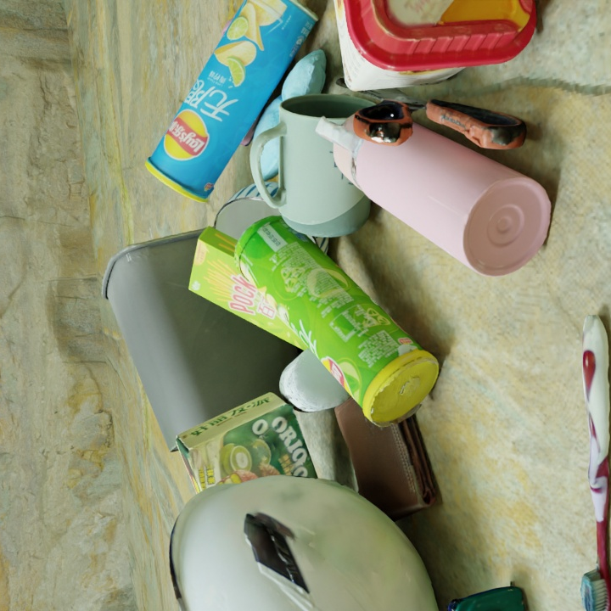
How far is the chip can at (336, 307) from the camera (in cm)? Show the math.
Opposite edges: (246, 229), (420, 403)
Real span across the view ≈ 21.2 cm
Span in pixels = √((420 − 246)² + (403 − 229)²) = 246 px
Focal length ≈ 780 px
Distance from the camera = focal length × real span ÷ span in pixels = 780 × 21.2 ÷ 246 = 67.2 cm
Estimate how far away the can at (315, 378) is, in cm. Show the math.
Opposite edges: (290, 362), (332, 409)
Real span across the view ≈ 6.0 cm
Span in pixels = √((332 − 290)² + (409 − 362)²) = 63 px
Distance from the camera = focal length × real span ÷ span in pixels = 780 × 6.0 ÷ 63 = 74.3 cm
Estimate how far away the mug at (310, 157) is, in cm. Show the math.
Opposite edges: (316, 94), (316, 237)
Real span across the view ≈ 12.2 cm
Span in pixels = 237 − 94 = 143 px
Distance from the camera = focal length × real span ÷ span in pixels = 780 × 12.2 ÷ 143 = 66.5 cm
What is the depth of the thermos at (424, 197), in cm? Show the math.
Opposite edges: (316, 129), (544, 243)
Real span across the view ≈ 17.7 cm
Span in pixels = √((544 − 316)² + (243 − 129)²) = 255 px
Distance from the camera = focal length × real span ÷ span in pixels = 780 × 17.7 ÷ 255 = 54.1 cm
